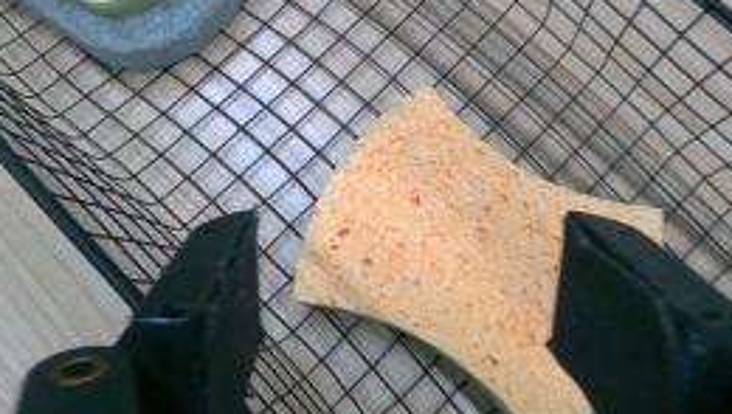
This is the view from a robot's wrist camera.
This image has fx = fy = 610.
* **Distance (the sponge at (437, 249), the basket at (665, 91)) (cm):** 11
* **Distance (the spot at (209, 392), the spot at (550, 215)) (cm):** 13
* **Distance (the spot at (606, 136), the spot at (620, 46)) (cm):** 3
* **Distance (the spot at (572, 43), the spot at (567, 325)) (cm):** 16
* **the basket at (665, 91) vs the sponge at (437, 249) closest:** sponge
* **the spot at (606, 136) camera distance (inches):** 9
